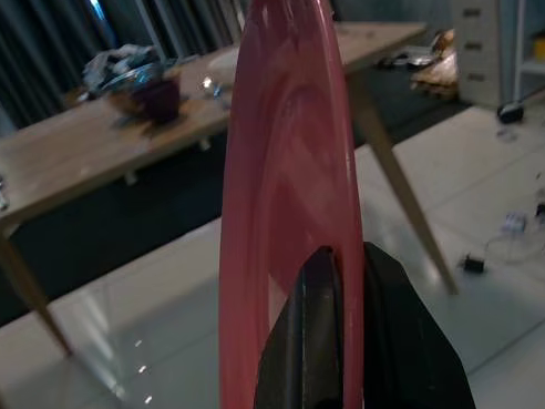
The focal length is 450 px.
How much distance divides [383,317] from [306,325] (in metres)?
0.013

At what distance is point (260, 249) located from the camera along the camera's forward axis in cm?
19.9

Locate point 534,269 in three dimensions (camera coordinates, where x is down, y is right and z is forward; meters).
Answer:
(0.172, 0.688, 1.151)

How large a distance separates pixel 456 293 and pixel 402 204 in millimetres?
320

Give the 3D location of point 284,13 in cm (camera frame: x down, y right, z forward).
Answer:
(-5.9, 0.4, 14.0)

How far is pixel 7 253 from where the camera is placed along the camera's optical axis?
121.6 centimetres

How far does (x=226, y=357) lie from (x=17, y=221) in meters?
0.601

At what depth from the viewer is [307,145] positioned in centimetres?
14.5

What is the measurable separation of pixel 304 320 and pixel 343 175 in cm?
2.5

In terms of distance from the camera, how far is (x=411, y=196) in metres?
1.033

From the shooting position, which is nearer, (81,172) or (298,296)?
(298,296)

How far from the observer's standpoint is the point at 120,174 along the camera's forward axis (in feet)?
2.387

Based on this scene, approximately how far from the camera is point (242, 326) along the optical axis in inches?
8.05

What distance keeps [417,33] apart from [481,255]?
0.716 metres

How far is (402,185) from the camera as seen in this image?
1.019m

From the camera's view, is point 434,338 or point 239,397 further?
point 239,397

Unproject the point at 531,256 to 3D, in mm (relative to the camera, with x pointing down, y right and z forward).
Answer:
(142, 706, 1195)

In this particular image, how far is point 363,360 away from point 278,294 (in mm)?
107

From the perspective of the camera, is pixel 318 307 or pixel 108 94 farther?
pixel 108 94

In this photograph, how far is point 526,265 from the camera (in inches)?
46.21

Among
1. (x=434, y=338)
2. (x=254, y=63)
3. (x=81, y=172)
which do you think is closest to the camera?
(x=434, y=338)

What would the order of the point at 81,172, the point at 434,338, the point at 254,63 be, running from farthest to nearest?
1. the point at 81,172
2. the point at 254,63
3. the point at 434,338

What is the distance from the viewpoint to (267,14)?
0.506ft
